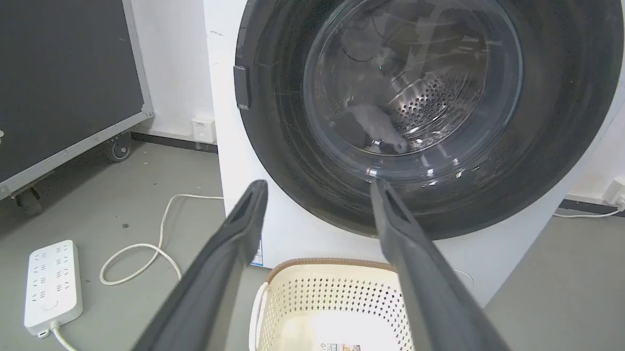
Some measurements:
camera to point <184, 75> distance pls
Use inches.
41.4 inches
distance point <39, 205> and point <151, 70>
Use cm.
61.7 centimeters
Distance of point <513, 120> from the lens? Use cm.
35.3 centimeters
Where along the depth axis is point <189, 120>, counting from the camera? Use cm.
115.4 centimeters
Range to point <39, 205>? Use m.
0.799 meters
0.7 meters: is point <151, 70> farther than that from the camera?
yes
